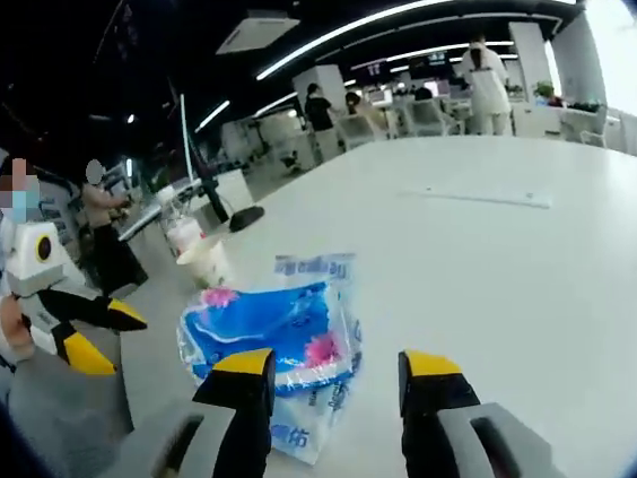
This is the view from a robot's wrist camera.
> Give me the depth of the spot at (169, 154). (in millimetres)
The depth is 638 mm.
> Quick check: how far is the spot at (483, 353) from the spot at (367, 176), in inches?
Around 20.9 in, point to point.
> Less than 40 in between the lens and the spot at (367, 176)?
Yes
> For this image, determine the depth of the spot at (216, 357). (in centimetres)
Maybe 17.0 cm.
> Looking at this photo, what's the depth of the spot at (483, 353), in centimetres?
It's roughly 14.0 cm from the lens.
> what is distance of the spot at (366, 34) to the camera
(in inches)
Estimated at 142.3 in.
